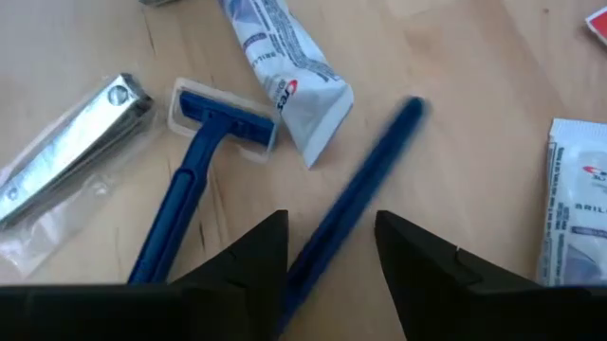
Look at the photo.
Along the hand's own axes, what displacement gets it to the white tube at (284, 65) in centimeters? left by 1.8, then up by 5.4, then forward by 1.5
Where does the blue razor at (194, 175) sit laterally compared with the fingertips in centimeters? left by 4.8
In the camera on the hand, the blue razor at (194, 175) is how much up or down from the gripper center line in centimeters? up by 1.9
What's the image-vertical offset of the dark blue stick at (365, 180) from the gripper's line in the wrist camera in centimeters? up by 1.3
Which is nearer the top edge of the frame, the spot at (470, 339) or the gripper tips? the gripper tips
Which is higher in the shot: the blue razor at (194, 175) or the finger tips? the blue razor at (194, 175)
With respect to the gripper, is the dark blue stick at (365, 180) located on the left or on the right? right
